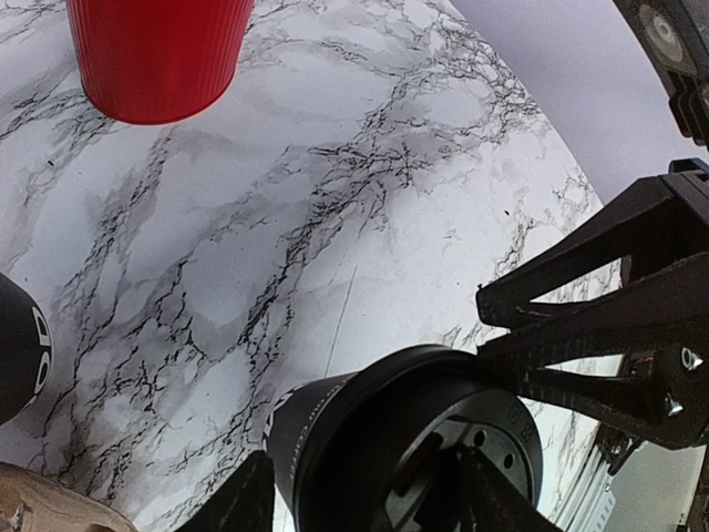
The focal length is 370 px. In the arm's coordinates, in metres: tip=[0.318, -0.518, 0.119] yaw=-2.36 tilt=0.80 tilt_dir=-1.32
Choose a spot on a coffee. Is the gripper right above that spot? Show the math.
Coffee: at (334, 444)
Going straight down, the gripper lands at: (364, 468)
Offset right in the picture ≈ -0.011 m
Offset up in the picture ≈ 0.010 m
Picture right, in the arm's axes = (cos(yaw), sin(yaw)) = (cos(-2.36), sin(-2.36)) = (-0.710, -0.704)
Picture up, in the arm's axes = (-sin(yaw), cos(yaw)) = (0.704, -0.710)
Move = offset right × picture right + offset up × picture up = -0.011 × (-0.710, -0.704) + 0.010 × (0.704, -0.710) = (0.015, 0.001) m
Target = tip + move = (0.318, -0.518) + (0.015, 0.001) = (0.333, -0.517) m
Distance to move = √(0.015² + 0.001²) = 0.015 m
Lined up (within 0.02 m)? 0.015 < 0.02, so yes
